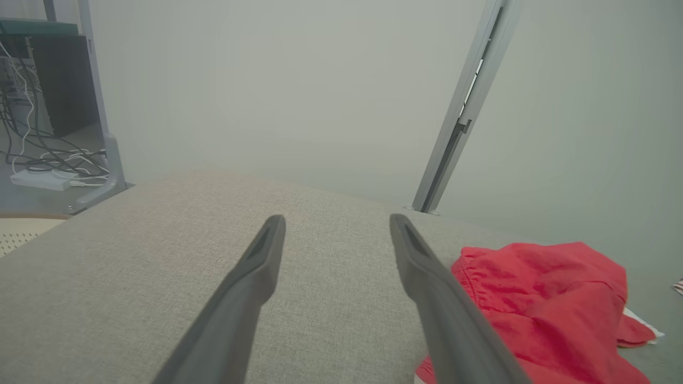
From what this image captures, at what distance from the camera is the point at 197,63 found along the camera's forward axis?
2.204 ft

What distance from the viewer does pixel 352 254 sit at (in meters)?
0.307

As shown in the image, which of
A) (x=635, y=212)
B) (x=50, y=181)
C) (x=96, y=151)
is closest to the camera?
(x=635, y=212)

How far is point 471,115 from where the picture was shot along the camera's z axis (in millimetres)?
641

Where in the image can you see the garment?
(533,298)

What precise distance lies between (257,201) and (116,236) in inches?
6.46

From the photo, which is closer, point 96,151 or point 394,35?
point 394,35

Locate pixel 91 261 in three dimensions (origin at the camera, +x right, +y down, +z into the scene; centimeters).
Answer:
(-23.1, 7.0, 23.9)

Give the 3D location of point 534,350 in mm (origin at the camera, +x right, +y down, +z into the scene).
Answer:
(127, 107, 167)

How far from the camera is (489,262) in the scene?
0.833 ft

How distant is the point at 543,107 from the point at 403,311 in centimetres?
62.9

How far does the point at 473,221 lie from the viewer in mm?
758

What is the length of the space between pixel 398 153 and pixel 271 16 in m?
0.448

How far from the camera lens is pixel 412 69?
1.995 ft

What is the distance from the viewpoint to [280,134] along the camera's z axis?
0.722 meters

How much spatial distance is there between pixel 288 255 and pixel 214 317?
22.8cm

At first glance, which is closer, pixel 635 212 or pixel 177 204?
pixel 177 204

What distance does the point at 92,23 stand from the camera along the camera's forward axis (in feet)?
2.159
